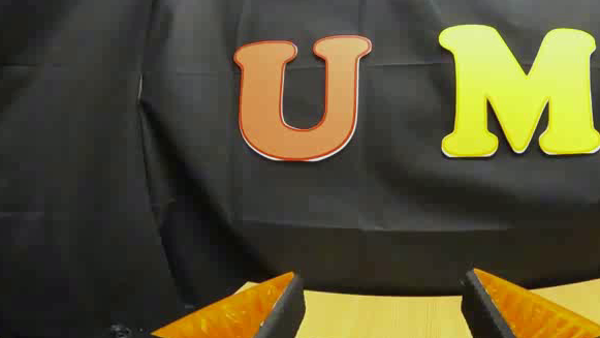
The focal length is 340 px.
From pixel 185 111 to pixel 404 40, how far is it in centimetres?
41.9

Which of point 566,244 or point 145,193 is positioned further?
point 145,193

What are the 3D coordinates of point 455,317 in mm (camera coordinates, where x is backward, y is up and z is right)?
(-411, -262, 215)

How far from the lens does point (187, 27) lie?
1.856ft

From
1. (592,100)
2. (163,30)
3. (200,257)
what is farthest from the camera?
(200,257)

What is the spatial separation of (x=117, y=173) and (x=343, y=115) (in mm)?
463

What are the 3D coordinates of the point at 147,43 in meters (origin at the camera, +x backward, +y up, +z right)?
(-0.580, 0.268, -0.328)

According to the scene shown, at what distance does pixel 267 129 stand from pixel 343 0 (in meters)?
0.286

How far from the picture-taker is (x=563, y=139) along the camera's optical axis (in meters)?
0.415

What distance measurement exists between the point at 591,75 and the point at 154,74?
0.821 meters

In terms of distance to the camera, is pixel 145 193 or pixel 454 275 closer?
pixel 454 275

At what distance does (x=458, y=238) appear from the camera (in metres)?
0.491

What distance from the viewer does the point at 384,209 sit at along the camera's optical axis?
0.520 metres

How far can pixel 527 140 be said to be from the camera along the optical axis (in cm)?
43.4

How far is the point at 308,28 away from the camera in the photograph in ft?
1.722

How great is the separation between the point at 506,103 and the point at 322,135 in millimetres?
307

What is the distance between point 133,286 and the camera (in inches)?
25.40

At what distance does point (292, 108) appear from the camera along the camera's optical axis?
54.6 centimetres

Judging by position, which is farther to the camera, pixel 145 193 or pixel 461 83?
pixel 145 193

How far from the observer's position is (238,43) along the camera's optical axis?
1.864 ft

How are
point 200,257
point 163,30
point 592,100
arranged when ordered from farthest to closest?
point 200,257, point 163,30, point 592,100

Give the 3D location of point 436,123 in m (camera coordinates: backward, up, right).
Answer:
(-0.481, 0.081, 0.212)

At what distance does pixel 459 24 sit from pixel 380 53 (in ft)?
0.475
